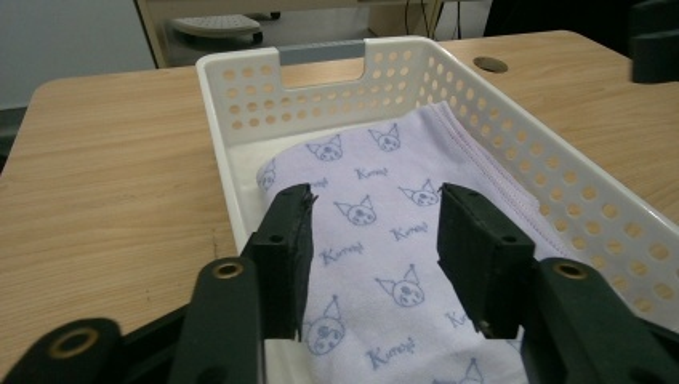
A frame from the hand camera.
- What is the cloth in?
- The cloth is in a plastic basket.
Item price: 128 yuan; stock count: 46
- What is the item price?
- 128 yuan
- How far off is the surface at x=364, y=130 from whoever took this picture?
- 11.3 inches
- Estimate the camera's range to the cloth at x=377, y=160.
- 10.6 inches
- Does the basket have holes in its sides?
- Yes, it does.
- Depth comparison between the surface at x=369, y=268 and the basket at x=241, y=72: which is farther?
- the basket at x=241, y=72
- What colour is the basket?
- The basket is white.
